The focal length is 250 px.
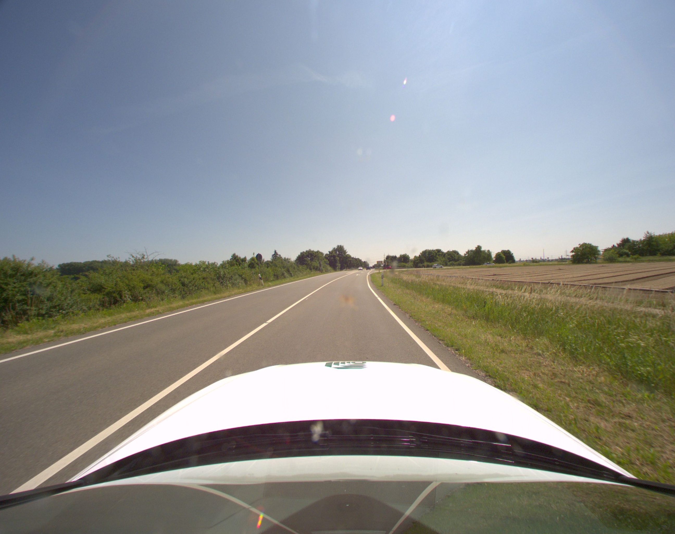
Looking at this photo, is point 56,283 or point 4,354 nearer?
point 4,354

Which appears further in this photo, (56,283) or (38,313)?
(56,283)

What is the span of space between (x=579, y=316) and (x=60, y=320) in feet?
43.7

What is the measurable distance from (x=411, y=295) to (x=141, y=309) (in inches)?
474

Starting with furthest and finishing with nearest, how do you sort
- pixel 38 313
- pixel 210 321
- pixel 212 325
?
pixel 38 313, pixel 210 321, pixel 212 325

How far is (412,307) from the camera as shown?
381 inches

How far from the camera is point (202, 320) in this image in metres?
7.50

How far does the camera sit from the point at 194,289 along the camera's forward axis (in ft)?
49.2

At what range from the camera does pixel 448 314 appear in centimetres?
819

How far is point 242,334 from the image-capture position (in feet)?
19.1

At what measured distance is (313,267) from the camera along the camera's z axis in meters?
65.7

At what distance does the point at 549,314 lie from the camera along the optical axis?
19.4 ft

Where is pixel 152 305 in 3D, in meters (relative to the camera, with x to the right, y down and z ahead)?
(-7.86, 1.64, 10.49)

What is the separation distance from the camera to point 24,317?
8057 millimetres

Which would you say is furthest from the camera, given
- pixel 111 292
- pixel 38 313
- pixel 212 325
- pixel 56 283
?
pixel 111 292

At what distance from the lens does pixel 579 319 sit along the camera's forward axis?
5268 millimetres

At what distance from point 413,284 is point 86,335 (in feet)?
47.5

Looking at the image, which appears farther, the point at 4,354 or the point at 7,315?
the point at 7,315

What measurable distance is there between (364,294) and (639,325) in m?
10.3

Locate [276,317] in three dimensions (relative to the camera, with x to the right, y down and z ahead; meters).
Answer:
(-2.03, 1.57, 7.78)

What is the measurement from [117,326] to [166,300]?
17.0 ft

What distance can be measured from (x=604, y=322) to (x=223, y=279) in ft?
68.2

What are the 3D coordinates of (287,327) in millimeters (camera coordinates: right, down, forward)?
(-1382, 1548, 6387)
